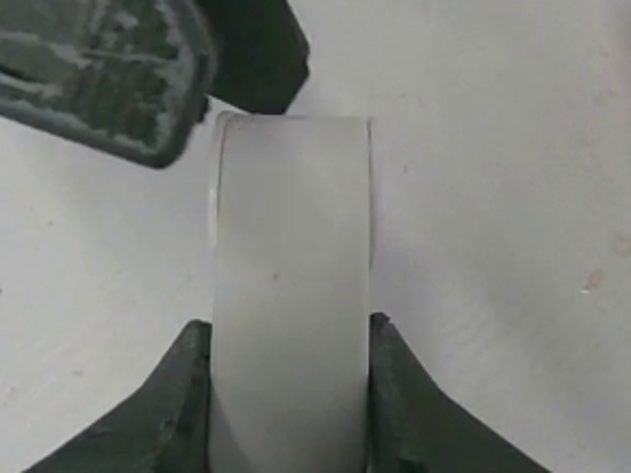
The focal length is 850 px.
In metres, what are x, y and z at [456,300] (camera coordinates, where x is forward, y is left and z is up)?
(0.227, -0.038, -0.017)

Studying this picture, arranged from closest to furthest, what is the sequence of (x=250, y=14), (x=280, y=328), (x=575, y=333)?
1. (x=280, y=328)
2. (x=250, y=14)
3. (x=575, y=333)

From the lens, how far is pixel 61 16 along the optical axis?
75mm

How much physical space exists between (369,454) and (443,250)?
0.399 feet

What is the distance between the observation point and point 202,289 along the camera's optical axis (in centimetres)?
24.0

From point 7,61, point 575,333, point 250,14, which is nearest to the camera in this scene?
point 7,61

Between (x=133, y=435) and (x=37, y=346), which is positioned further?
(x=37, y=346)

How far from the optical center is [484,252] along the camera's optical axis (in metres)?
0.229

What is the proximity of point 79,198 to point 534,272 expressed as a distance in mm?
134

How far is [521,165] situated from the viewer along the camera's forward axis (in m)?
0.233

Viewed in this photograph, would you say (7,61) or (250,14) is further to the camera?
(250,14)

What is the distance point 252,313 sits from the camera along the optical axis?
0.117 m

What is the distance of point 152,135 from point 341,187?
0.158 ft

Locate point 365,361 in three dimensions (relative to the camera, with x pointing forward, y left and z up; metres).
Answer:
(0.116, -0.007, -0.017)

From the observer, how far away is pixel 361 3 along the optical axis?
0.833 feet

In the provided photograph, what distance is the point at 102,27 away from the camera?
76mm

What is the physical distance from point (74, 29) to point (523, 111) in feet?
0.594

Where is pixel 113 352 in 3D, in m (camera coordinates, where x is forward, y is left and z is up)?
(0.240, 0.058, -0.033)

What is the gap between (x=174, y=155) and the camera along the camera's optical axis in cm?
8.1

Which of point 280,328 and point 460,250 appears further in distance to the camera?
point 460,250

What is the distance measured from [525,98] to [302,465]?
0.514 feet

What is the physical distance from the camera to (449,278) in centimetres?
22.9
